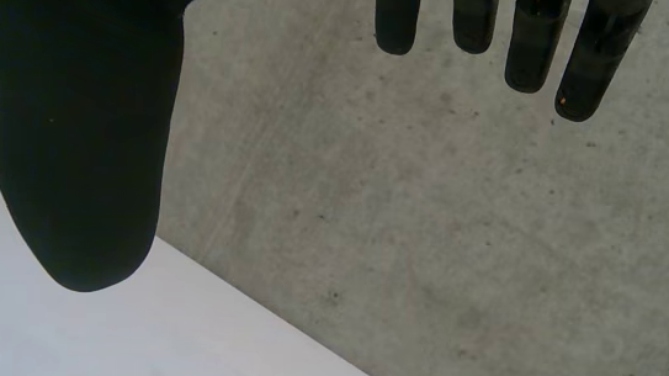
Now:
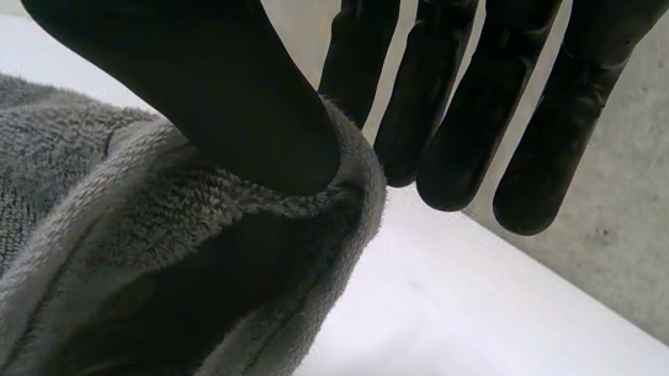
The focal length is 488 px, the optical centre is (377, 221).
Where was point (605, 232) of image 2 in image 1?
[335, 295]
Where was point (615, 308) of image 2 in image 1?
[344, 356]
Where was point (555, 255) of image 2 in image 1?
[298, 314]
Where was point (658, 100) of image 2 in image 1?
[371, 194]
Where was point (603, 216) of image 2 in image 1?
[333, 282]
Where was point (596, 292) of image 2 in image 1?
[330, 344]
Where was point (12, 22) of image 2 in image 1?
out of view
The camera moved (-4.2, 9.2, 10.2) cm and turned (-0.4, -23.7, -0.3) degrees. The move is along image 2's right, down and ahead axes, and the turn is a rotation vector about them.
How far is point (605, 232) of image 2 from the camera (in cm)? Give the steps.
In image 1: (335, 295)
Lens distortion: small
Corrected for the turn = (335, 295) rotated by (0.4, 23.7, 0.3) degrees = (542, 296)
Disparity in y = 296 - 232 = 64 px
Pixels from centre = 296 - 221 = 75 px
Depth = (focal length × move down - pixels from centre × move ahead) / disparity = (488 × 9.2 - 75 × 10.2) / 64 = (4489.6 - 765) / 64 = 3724.6 / 64 = 58.2 cm
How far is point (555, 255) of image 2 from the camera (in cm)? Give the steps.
In image 1: (298, 314)
Lens distortion: small
Corrected for the turn = (298, 314) rotated by (0.4, 23.7, 0.3) degrees = (503, 312)
Disparity in y = 312 - 255 = 57 px
Pixels from centre = 312 - 221 = 91 px
Depth = (focal length × move down - pixels from centre × move ahead) / disparity = (488 × 9.2 - 91 × 10.2) / 57 = (4489.6 - 928.2) / 57 = 3561.4 / 57 = 62.5 cm
